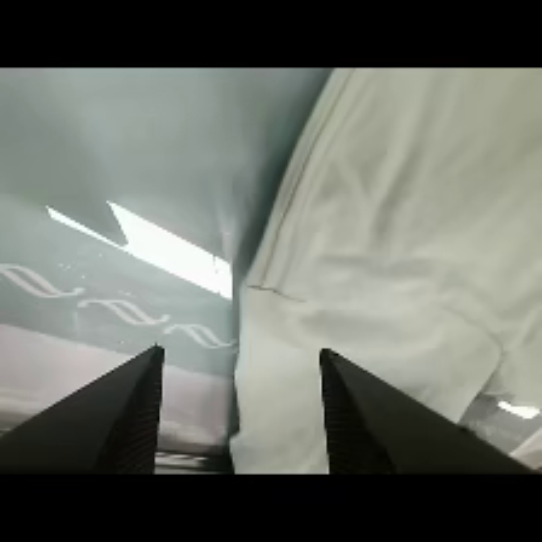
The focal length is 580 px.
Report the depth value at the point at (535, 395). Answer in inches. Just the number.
17.6
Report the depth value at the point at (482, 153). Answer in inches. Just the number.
8.3
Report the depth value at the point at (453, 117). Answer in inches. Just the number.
7.6
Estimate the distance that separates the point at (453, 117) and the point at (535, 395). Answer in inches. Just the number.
12.9
